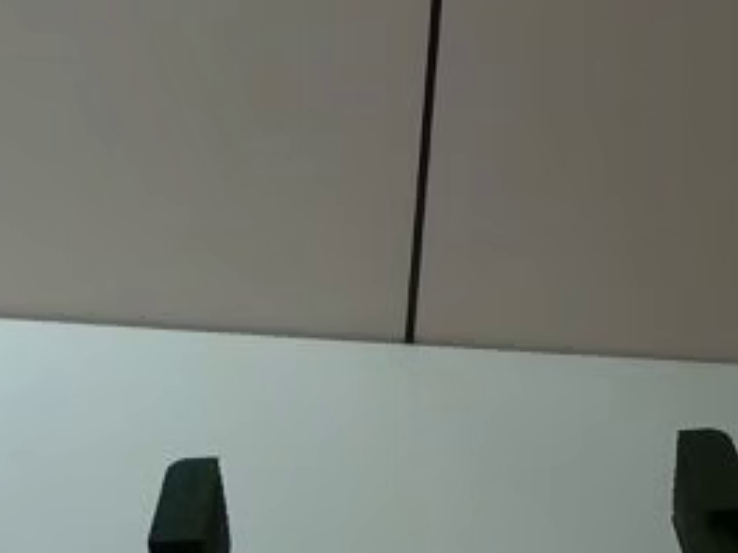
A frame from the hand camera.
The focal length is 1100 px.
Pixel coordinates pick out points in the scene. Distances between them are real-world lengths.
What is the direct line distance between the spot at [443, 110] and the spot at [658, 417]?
165 mm
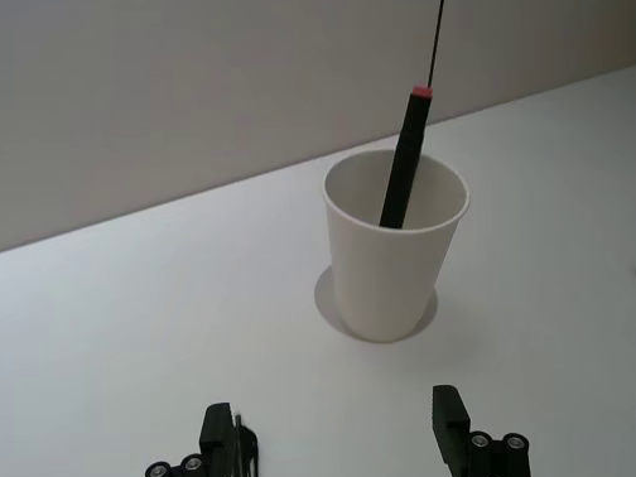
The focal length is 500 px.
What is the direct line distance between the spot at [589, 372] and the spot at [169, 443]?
266 mm
